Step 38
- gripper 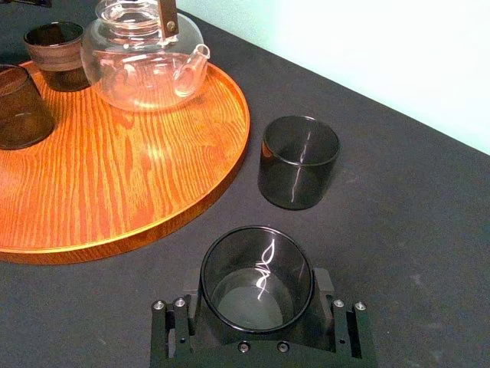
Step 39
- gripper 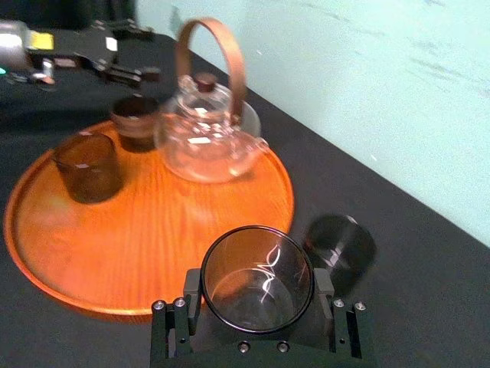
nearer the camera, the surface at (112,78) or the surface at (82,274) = the surface at (82,274)
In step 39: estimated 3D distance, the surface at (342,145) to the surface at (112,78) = 14.0 in
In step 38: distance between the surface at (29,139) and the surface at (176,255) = 8.1 in
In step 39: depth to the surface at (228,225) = 13.9 in
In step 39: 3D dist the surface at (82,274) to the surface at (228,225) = 6.2 in
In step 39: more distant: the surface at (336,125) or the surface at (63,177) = the surface at (336,125)
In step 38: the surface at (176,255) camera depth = 9.4 in
